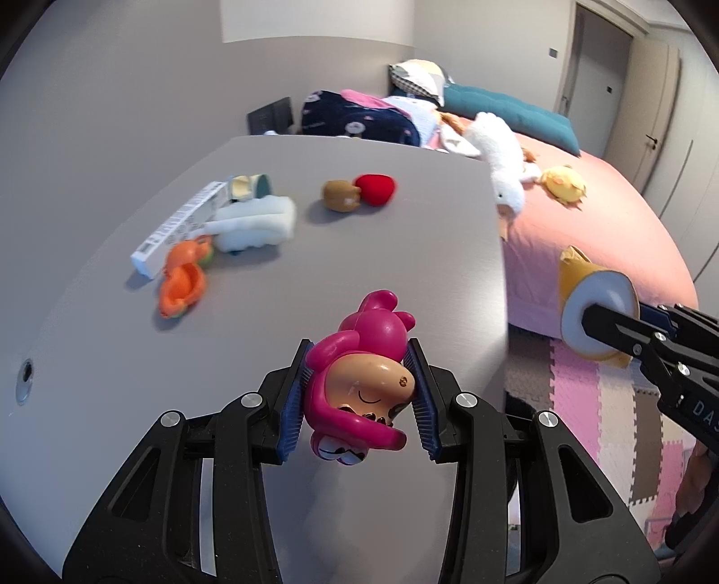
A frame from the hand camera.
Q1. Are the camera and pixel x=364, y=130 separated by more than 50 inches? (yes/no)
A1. no

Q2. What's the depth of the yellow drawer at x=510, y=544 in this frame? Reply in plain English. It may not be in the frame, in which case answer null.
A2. null

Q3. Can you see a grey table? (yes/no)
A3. yes

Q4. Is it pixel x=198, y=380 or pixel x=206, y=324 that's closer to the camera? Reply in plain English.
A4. The closer one is pixel x=198, y=380.

